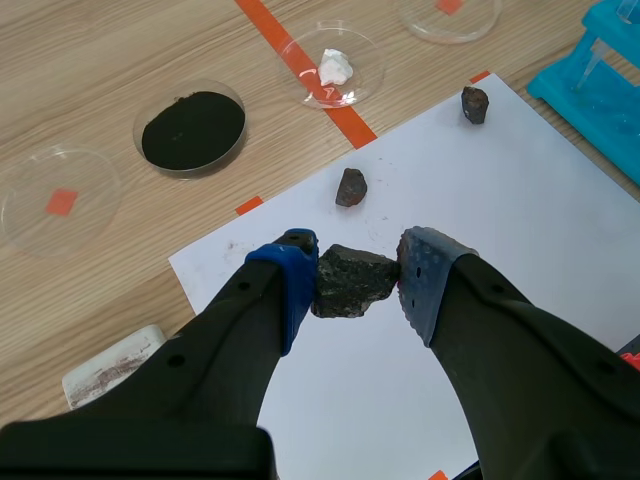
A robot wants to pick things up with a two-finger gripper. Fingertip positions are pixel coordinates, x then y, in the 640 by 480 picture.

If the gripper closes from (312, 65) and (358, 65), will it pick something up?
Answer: Yes

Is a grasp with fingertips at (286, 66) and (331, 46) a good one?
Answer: No

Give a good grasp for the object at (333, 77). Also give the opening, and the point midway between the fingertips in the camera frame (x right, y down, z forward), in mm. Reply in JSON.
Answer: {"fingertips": [[306, 73], [363, 71]], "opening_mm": 47, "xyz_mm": [10, -145, 324]}

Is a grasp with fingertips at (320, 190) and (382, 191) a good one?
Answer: Yes

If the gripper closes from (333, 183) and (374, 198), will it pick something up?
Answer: Yes

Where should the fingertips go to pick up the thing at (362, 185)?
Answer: [[326, 185], [380, 201]]

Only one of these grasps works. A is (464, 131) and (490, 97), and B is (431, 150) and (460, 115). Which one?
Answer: A

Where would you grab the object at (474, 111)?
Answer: [[455, 135], [483, 86]]

